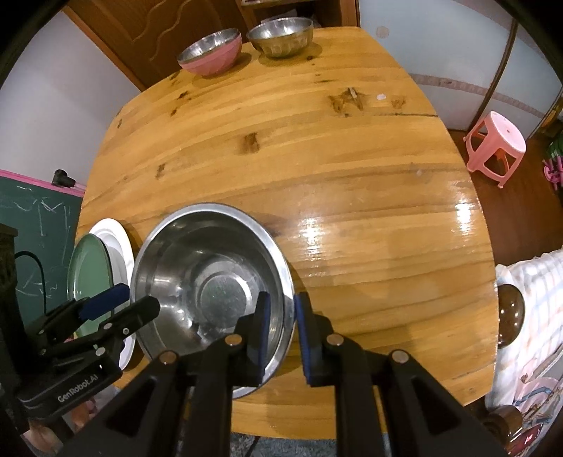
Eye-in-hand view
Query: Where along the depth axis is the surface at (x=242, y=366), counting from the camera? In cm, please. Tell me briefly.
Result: About 7.0 centimetres.
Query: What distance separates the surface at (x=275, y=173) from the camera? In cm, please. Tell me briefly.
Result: Around 20.7 centimetres.
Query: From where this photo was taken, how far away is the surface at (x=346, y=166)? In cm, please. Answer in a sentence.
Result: That's 19.1 centimetres.
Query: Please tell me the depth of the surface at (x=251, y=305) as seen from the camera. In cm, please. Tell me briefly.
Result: About 17.4 centimetres.
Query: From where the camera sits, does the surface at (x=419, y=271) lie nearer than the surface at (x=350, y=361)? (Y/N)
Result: N
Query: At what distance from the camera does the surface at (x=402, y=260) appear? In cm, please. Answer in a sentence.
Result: Its depth is about 16.0 centimetres.
